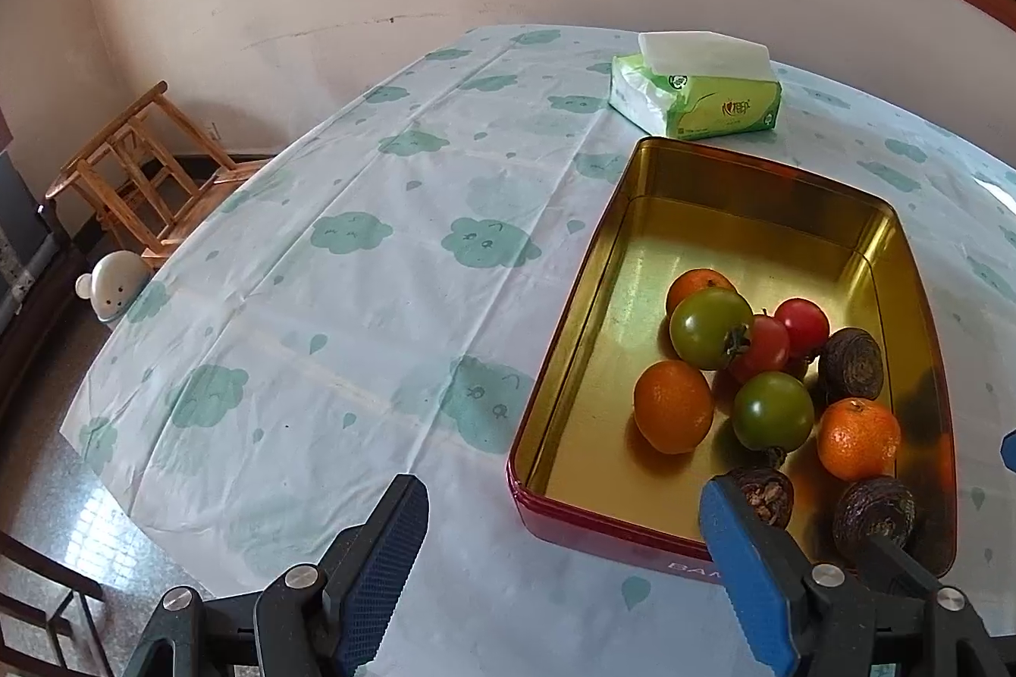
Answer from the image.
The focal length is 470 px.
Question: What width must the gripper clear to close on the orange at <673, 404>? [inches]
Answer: roughly 1.3in

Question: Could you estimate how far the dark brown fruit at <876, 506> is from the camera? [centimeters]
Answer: I'd estimate 15.2cm.

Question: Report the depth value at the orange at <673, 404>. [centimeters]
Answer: Maybe 18.3cm.

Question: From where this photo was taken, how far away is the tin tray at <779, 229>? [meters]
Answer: Estimated at 0.287m.

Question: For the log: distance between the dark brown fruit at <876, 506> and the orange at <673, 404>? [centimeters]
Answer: About 9.8cm, straight-line.

